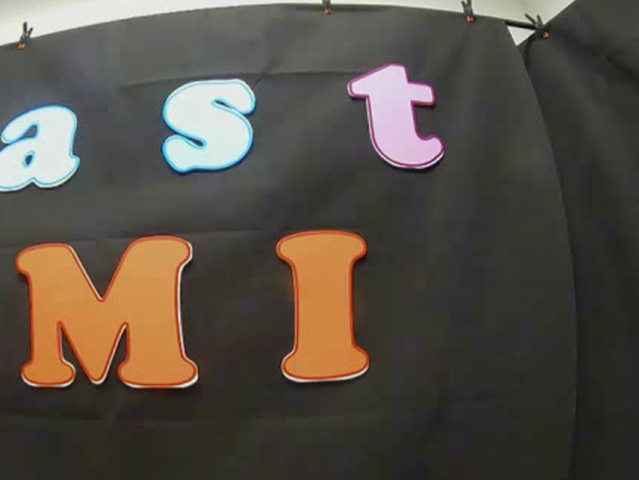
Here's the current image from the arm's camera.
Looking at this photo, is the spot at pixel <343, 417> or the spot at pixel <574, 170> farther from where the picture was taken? The spot at pixel <574, 170>
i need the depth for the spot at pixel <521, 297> 959 mm
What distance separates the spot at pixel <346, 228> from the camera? 953 mm
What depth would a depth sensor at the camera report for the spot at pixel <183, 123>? 975 mm
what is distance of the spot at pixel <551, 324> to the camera 950 mm
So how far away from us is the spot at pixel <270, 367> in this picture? 864 mm
